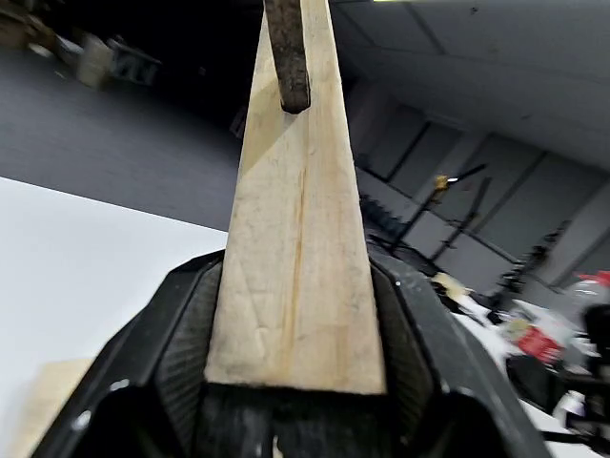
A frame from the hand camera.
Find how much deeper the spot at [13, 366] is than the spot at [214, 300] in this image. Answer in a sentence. The depth of the spot at [13, 366] minus the depth of the spot at [214, 300] comes out to 4.5 in.
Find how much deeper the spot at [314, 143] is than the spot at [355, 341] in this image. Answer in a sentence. The depth of the spot at [314, 143] minus the depth of the spot at [355, 341] comes out to 1.2 in.
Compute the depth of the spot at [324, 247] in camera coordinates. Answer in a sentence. Relative to the camera, the spot at [324, 247] sits at a depth of 3.1 in.
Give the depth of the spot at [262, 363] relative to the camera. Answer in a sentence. The photo places the spot at [262, 363] at a depth of 2.5 in.
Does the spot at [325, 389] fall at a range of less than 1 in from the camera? no
